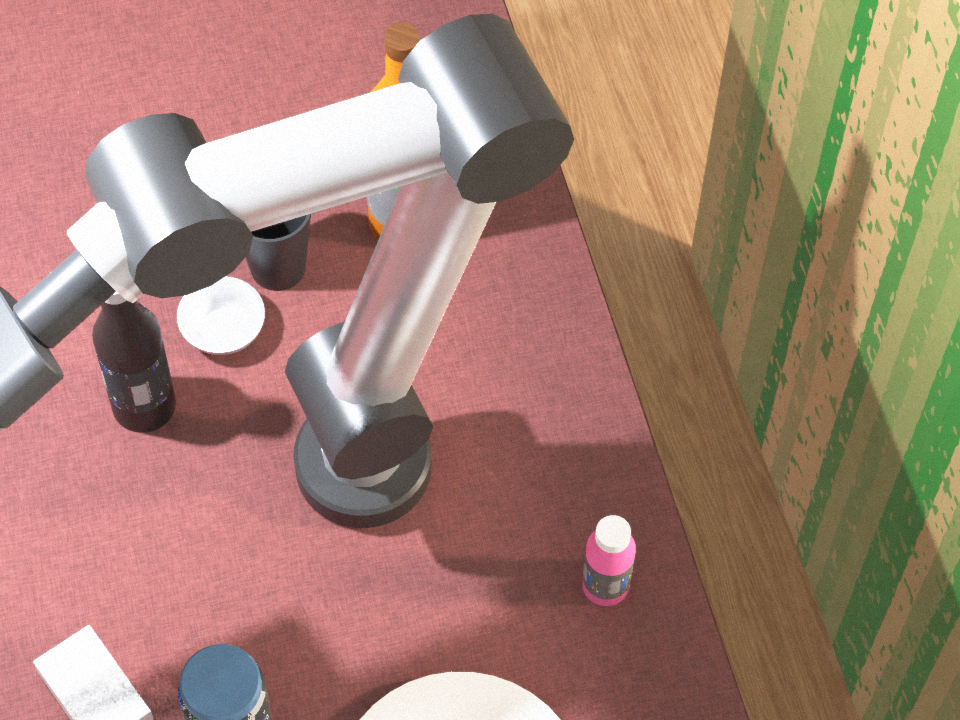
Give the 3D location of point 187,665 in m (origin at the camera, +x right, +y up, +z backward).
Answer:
(-0.243, -0.253, -1.955)

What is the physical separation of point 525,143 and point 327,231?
0.612 meters

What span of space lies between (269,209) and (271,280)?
49.0 centimetres

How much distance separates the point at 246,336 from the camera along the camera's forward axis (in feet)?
7.347

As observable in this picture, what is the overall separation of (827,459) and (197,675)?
3.815ft

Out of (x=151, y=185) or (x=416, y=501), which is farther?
(x=416, y=501)

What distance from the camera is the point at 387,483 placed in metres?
2.136

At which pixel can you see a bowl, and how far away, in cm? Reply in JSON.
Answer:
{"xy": [221, 316], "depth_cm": 225.3}

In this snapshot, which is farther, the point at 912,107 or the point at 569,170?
the point at 569,170

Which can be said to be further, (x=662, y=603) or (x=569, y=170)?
(x=569, y=170)

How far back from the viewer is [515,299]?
7.447ft

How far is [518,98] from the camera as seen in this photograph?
5.600 feet

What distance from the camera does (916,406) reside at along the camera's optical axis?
8.225ft

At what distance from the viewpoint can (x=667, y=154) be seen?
3.441 metres

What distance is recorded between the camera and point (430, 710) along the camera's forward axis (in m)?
2.060

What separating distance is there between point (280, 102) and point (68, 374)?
36.4cm

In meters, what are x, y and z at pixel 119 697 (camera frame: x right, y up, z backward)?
(-0.312, -0.292, -2.041)

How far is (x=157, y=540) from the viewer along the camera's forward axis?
2145mm
